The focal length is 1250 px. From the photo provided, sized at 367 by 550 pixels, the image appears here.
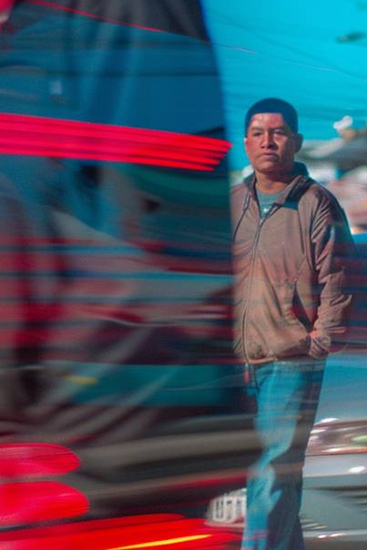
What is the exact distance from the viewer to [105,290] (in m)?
1.48

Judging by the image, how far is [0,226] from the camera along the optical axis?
4.88 feet

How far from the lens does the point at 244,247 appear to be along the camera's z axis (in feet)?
13.3

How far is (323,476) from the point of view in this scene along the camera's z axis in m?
4.31

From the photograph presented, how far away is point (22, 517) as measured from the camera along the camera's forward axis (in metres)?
1.53

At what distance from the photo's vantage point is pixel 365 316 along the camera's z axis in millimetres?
4734

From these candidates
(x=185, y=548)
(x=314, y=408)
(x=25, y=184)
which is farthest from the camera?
(x=314, y=408)

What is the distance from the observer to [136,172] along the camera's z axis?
1482 millimetres

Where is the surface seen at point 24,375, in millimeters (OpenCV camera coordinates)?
(-188, 118, 1471)

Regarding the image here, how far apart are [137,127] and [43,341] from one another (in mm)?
295

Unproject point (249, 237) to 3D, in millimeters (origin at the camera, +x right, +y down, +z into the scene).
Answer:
(218, -124, 4087)

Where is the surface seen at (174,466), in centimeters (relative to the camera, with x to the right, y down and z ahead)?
(-1, 26, 169)

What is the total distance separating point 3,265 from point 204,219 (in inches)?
14.4

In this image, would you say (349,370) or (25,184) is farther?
(349,370)

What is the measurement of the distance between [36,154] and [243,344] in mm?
2265

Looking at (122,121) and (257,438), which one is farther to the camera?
(257,438)

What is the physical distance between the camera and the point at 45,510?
1.54 meters

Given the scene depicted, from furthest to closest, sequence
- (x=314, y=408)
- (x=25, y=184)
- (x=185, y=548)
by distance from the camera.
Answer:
(x=314, y=408) → (x=185, y=548) → (x=25, y=184)

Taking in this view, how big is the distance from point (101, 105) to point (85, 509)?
495 mm

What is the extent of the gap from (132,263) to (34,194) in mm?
144

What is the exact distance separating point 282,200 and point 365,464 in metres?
0.96

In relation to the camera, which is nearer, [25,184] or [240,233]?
[25,184]

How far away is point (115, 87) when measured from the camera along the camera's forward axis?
5.01 ft
